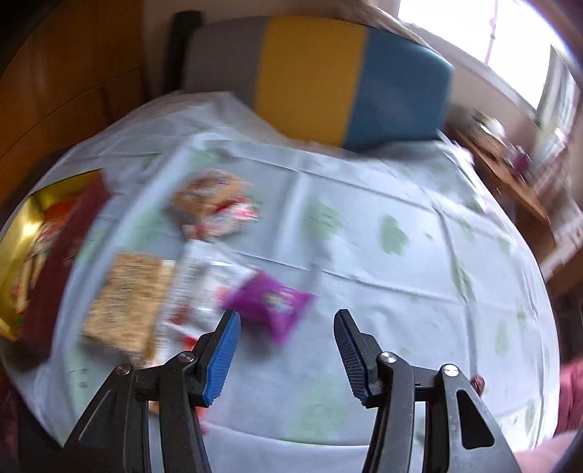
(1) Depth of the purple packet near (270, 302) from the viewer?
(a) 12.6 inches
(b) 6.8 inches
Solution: b
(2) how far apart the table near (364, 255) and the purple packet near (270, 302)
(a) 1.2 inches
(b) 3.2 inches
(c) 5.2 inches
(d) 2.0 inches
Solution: c
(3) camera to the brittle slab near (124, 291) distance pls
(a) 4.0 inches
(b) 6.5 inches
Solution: b
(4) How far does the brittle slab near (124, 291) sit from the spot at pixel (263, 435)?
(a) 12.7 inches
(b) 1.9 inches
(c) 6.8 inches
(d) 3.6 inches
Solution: c
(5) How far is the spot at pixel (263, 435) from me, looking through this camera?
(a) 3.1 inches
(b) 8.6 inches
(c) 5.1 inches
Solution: c
